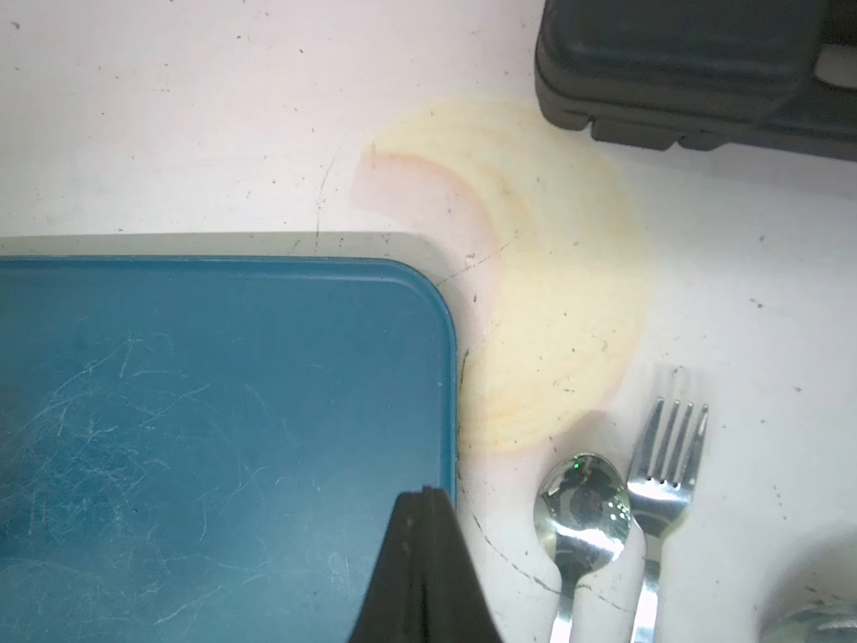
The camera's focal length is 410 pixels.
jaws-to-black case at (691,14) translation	Right by 7.2 centimeters; up by 9.7 centimeters; forward by 6.7 centimeters
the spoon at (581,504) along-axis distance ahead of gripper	4.2 centimeters
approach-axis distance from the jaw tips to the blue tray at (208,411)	10.2 centimeters
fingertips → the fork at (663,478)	12.2 centimeters
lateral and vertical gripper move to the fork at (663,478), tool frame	Right by 9.7 centimeters; down by 5.2 centimeters
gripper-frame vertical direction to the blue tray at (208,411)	Down
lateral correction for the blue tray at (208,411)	Left
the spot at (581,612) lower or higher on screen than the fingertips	Lower
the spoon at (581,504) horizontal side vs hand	Right
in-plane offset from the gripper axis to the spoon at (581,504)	Right by 6.1 centimeters; down by 5.3 centimeters
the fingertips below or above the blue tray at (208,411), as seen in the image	Below
